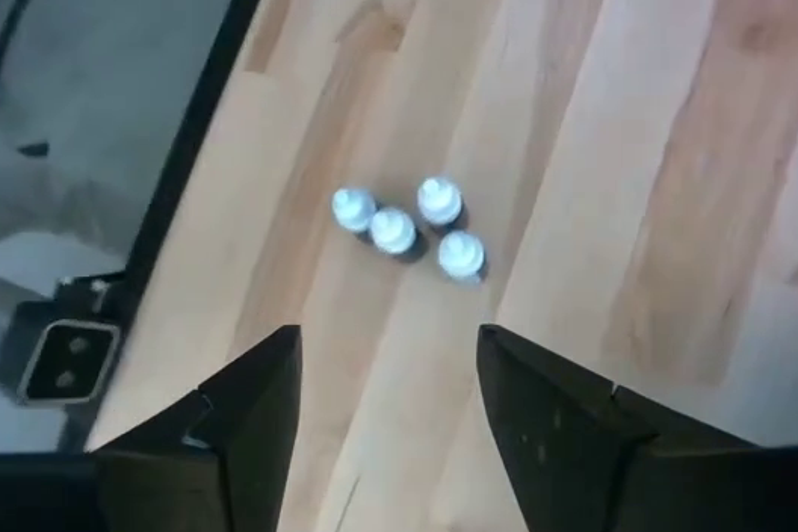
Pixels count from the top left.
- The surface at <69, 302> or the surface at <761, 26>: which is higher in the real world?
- the surface at <69, 302>
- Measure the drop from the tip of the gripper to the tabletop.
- 11.9cm
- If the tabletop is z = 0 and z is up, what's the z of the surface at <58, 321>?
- 4.6cm
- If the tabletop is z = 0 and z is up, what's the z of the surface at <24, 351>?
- 5.2cm
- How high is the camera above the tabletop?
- 22.8cm
